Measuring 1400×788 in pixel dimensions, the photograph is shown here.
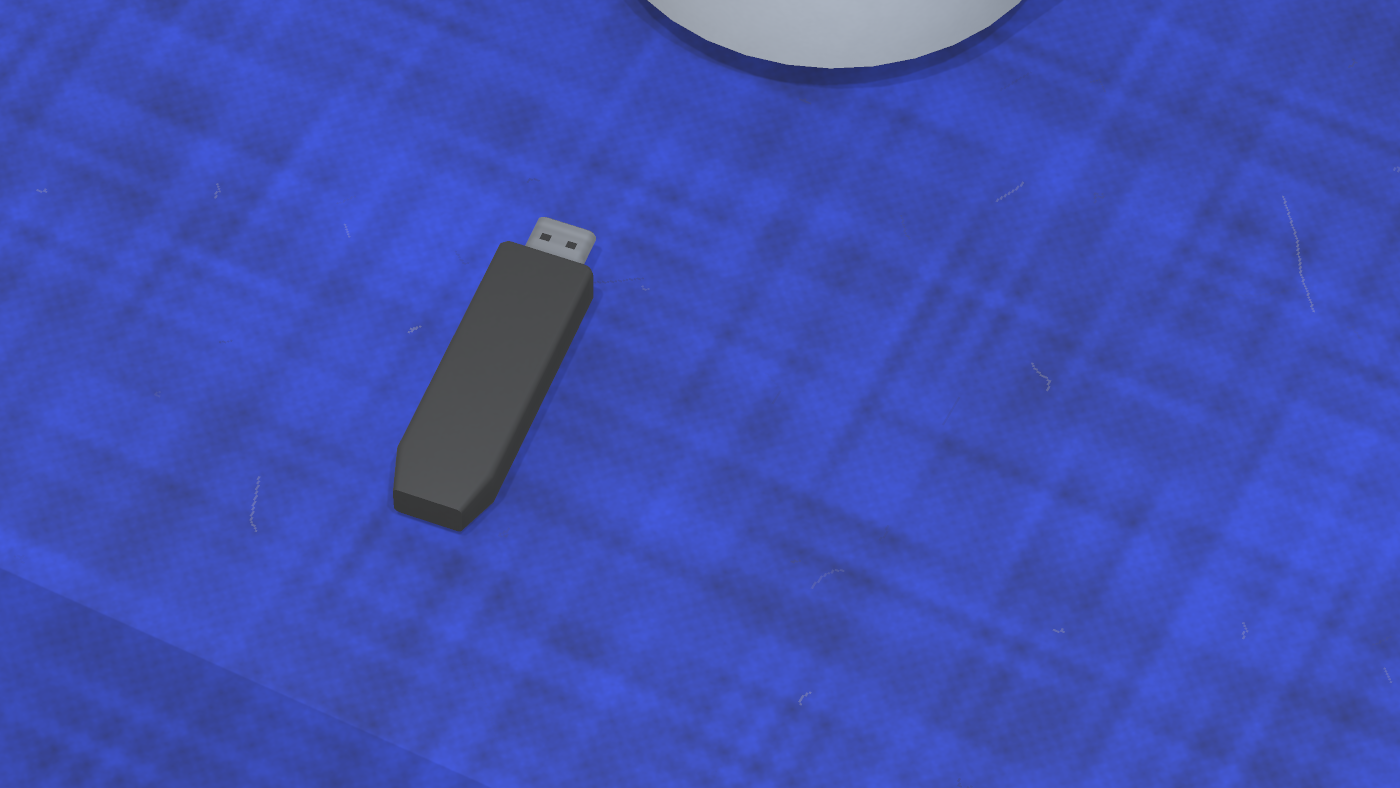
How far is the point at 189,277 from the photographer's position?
0.673 m

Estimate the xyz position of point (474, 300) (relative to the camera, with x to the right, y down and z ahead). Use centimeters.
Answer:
(-3.0, -1.2, 66.2)

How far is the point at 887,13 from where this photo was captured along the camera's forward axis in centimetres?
67.8

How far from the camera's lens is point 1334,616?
0.644m

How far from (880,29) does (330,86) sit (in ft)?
0.249

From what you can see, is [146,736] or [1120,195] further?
[1120,195]

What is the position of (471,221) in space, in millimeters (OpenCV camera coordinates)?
(-31, -23, 678)

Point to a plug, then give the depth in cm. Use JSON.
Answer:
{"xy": [494, 376], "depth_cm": 65.5}

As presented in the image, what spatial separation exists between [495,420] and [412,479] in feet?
0.045

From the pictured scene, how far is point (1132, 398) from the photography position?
2.174 ft

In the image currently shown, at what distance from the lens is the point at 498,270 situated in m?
0.665

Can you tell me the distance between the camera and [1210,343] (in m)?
0.668

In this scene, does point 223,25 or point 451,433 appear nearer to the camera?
point 451,433

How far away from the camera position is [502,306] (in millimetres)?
662

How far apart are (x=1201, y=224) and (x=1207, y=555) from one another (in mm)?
53

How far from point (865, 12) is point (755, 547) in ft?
0.254

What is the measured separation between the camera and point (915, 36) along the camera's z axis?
68.3 cm
